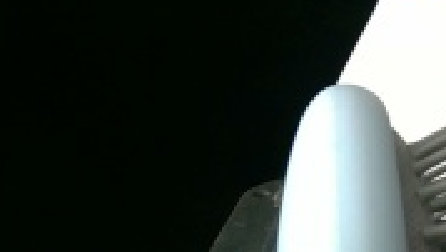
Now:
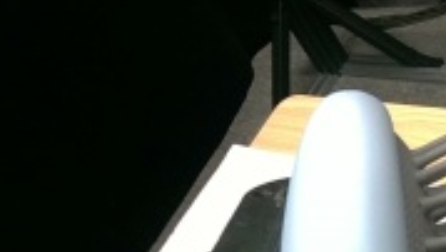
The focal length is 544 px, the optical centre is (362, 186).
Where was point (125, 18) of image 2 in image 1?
out of view
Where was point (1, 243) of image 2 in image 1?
[216, 155]
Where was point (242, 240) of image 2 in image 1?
on the gripper
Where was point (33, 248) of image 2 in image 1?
[243, 158]
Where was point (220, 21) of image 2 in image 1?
out of view
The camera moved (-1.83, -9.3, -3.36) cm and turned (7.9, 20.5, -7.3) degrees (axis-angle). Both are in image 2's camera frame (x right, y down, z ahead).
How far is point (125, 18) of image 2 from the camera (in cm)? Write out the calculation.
Match in image 1: out of view, so can't triangulate
Estimated depth: about 123.5 cm
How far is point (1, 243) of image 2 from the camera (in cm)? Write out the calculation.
Match in image 1: (216, 155)
Lens distortion: too large to triangulate
Estimated depth: about 106.6 cm
